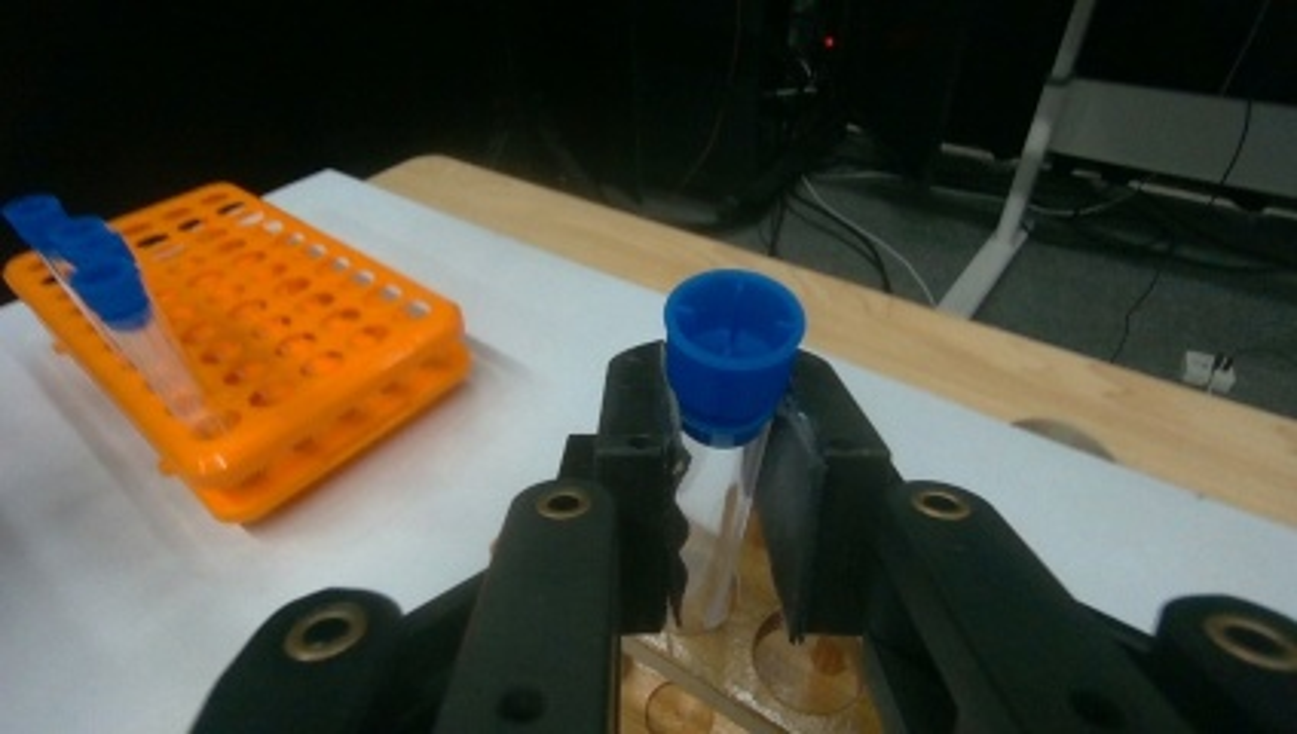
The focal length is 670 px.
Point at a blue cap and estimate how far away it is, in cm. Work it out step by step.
Pixel: (735, 319)
Edges: (734, 270), (734, 444)
Size in the image = 444 − 270 = 174 px
Real size ≈ 2.2 cm
Depth = focal length × real size / size in the image = 670 × 2.2 / 174 = 8.5 cm
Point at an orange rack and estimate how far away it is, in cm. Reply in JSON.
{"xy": [316, 341], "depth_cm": 28.9}
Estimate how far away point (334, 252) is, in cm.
34.6
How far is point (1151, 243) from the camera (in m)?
1.563
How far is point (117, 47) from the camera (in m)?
0.910
